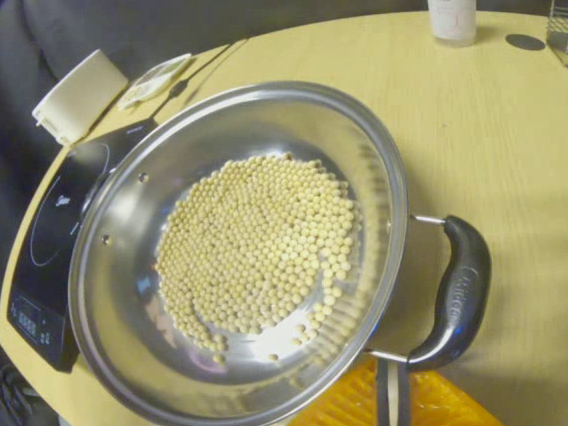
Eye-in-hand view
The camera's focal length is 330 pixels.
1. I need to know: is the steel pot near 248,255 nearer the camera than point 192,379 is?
no
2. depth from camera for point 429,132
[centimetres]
26.4 cm
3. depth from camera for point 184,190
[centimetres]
30.8 cm
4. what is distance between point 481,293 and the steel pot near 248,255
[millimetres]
179 mm
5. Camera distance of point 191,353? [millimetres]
225 mm
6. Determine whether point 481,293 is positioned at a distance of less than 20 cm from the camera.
yes
